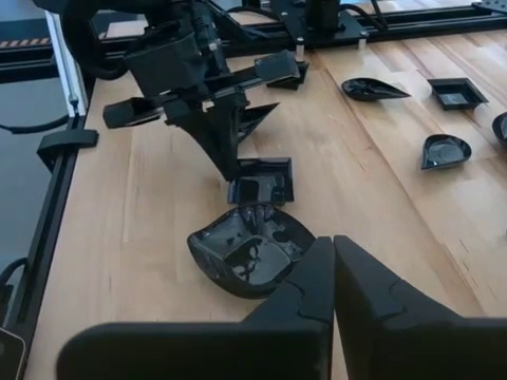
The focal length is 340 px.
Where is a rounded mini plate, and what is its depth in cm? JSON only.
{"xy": [248, 248], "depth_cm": 27.9}
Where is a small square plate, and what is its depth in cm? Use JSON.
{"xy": [457, 94], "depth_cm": 46.8}
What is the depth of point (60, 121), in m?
0.43
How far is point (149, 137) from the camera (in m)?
0.40
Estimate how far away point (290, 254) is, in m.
0.28
